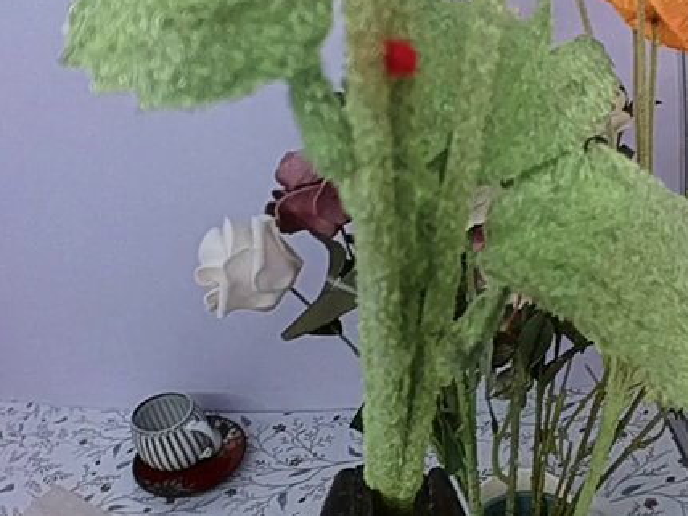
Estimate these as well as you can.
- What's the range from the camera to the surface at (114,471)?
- 0.676 m.
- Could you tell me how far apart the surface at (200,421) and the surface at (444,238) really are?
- 0.637 m.
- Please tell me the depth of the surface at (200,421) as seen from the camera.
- 0.638 m.
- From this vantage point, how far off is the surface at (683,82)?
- 0.493 m.
